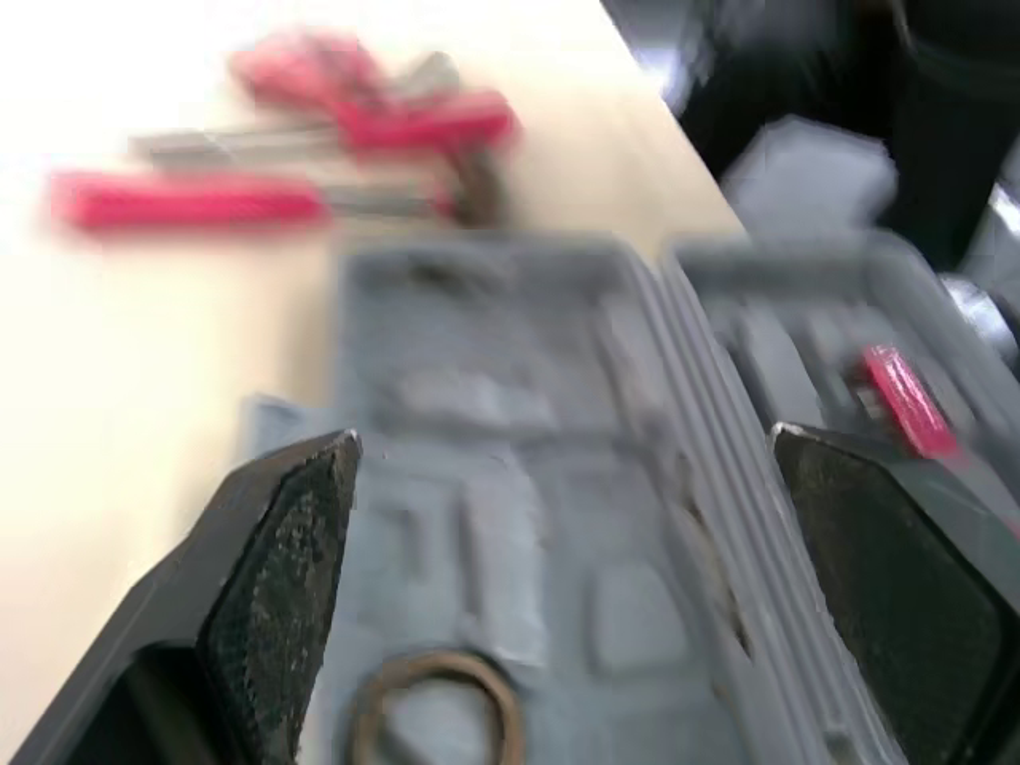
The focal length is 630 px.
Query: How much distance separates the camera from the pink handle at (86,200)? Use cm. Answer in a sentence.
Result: The depth of the pink handle at (86,200) is 25.1 centimeters.
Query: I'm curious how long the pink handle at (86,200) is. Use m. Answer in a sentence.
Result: Taking its longest dimension, the pink handle at (86,200) measures about 0.114 meters.
